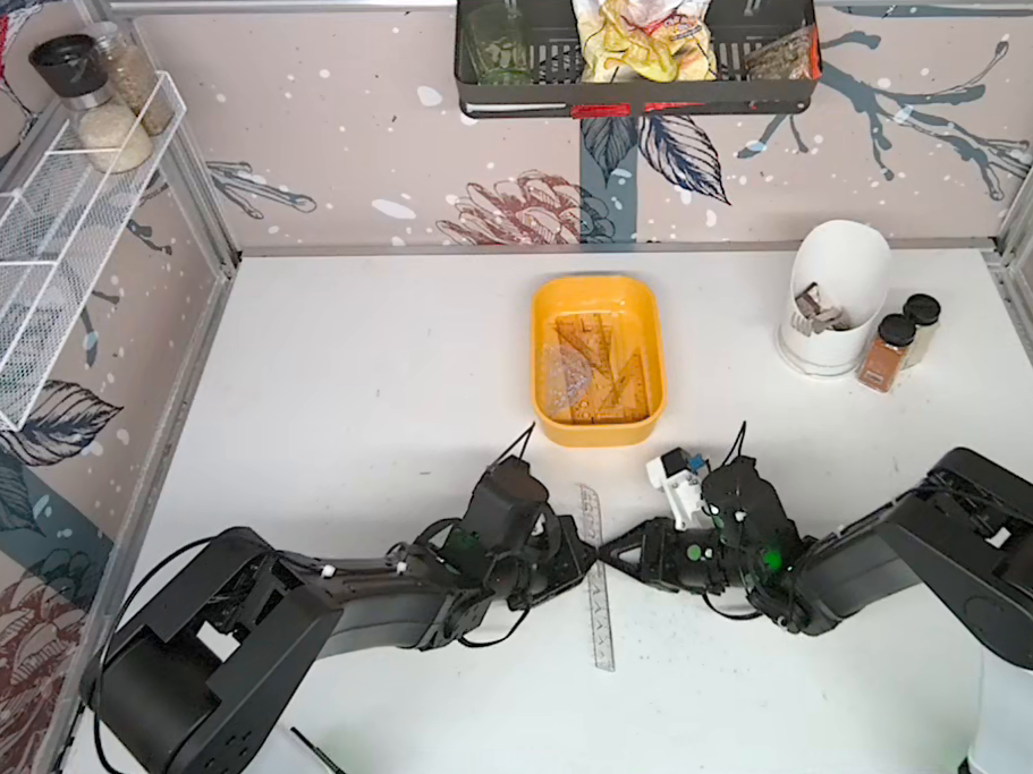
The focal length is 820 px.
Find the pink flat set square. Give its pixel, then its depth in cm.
(568, 373), 107.9 cm
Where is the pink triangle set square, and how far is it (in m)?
(619, 377), 1.077 m
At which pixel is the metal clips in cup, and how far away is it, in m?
(812, 315), 1.047 m
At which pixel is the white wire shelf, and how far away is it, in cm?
(44, 241), 80.7 cm
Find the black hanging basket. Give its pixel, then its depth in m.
(513, 54), 0.918 m
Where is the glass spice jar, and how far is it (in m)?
(132, 71), 0.864 m
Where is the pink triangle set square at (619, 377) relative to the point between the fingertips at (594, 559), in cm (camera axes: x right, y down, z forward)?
3.6, -18.7, 17.0
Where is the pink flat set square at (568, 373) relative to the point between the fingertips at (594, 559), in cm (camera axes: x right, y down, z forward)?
-3.1, -19.3, 17.2
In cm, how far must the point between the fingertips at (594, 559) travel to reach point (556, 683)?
13.5
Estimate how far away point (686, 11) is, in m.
0.881
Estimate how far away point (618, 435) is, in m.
1.015
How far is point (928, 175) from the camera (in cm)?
120.7
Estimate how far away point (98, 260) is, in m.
0.785
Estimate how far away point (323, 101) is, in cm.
109.8
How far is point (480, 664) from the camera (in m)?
0.853
